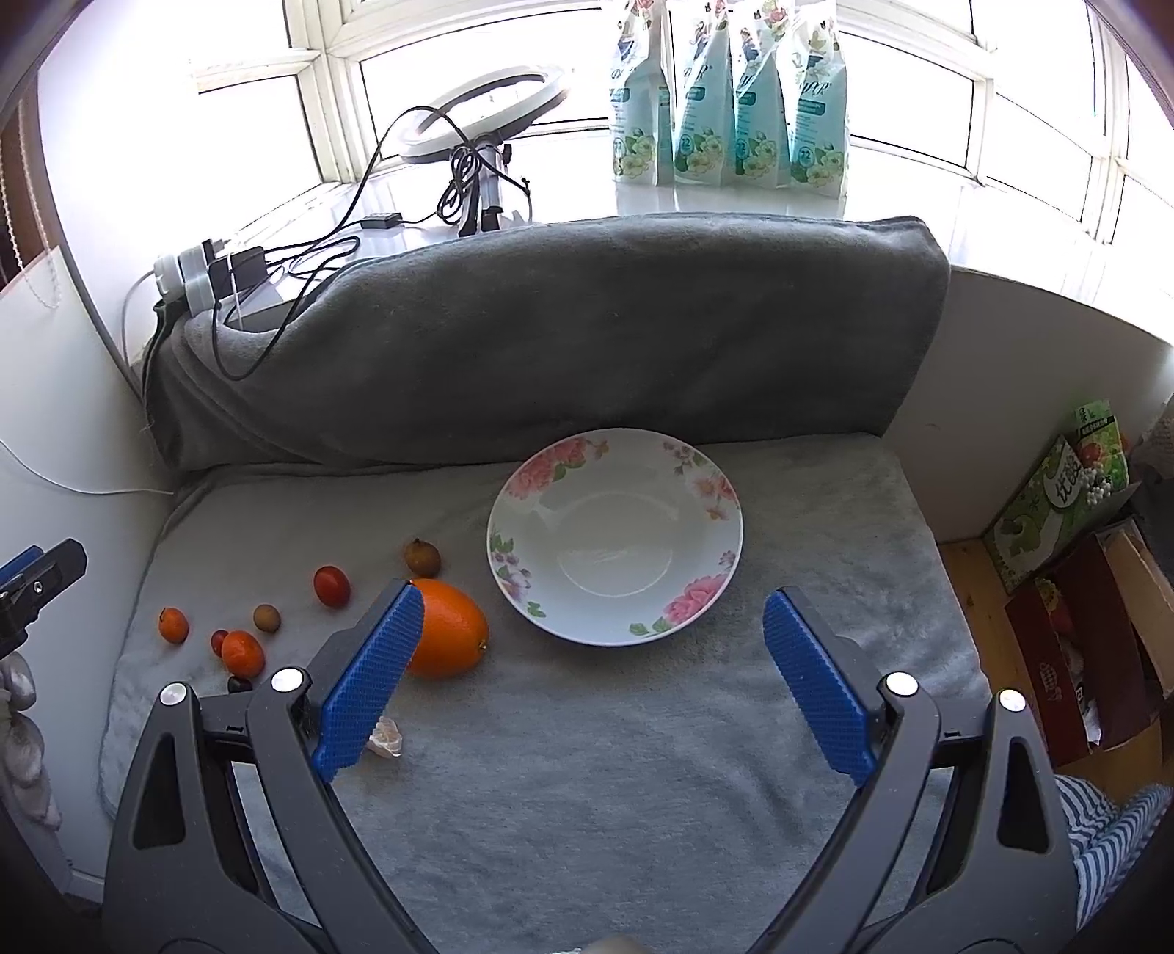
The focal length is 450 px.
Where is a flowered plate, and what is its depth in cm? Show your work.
Location: (613, 538)
Edge pixels: (487, 537), (742, 537)
Size in the image = 742 − 487 = 255 px
True size ≈ 17.9 cm
Depth = focal length × true size / size in the image = 450 × 17.9 / 255 = 31.6 cm
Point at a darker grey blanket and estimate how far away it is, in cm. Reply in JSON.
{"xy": [703, 329], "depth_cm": 30.7}
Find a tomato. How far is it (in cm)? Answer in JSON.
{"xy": [332, 588], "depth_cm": 30.4}
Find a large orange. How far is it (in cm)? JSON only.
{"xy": [454, 637], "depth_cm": 24.9}
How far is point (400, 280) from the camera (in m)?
0.275
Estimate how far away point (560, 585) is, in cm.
30.7
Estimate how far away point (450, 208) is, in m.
0.337
